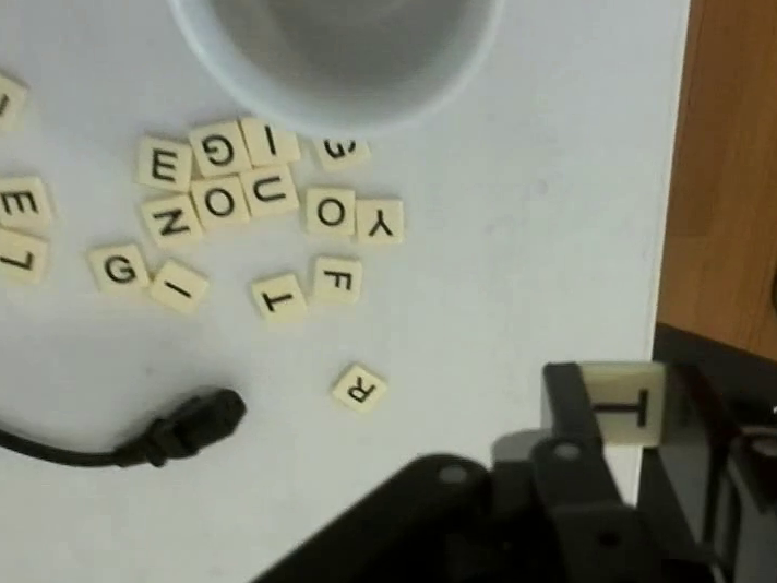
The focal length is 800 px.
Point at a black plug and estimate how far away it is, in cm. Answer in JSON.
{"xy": [199, 425], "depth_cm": 33.3}
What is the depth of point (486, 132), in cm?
31.0
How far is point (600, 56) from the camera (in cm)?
30.1
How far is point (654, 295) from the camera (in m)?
0.35
